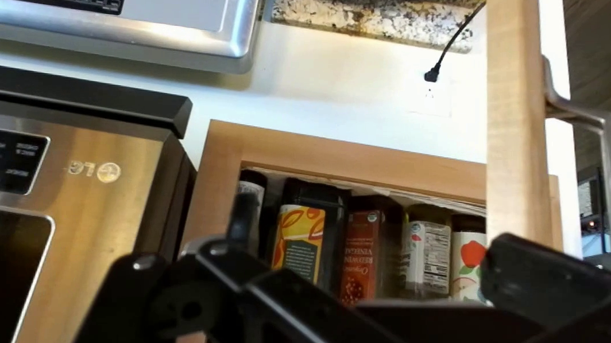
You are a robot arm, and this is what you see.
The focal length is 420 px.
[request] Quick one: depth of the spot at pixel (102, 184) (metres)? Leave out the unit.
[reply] 0.327
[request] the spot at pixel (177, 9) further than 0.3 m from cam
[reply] yes
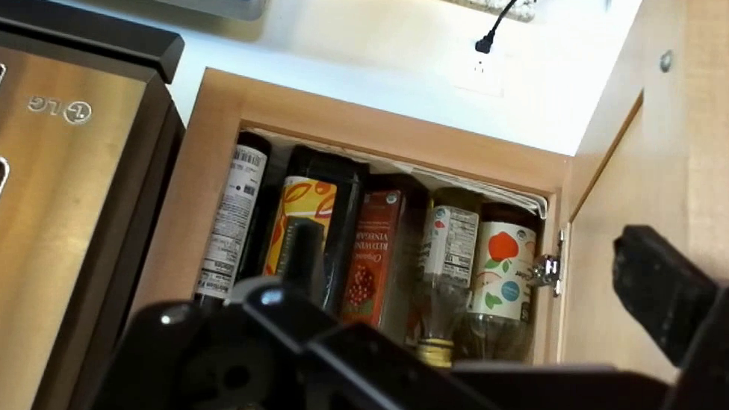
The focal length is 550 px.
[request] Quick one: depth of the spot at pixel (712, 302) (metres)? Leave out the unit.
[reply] 0.123
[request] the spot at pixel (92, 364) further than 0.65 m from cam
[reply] no
